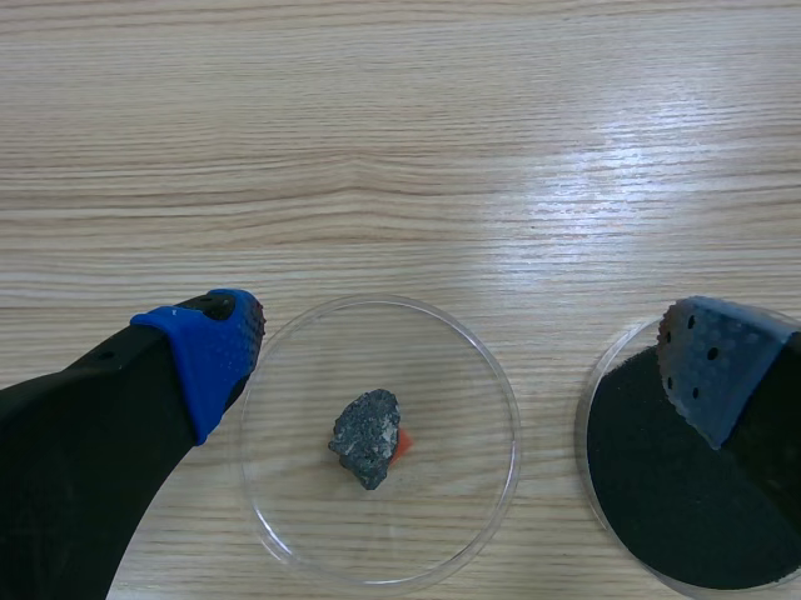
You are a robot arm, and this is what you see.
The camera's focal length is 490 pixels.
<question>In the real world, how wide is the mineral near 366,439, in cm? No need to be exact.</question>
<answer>2 centimetres</answer>
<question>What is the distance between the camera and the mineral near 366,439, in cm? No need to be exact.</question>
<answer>15 centimetres</answer>
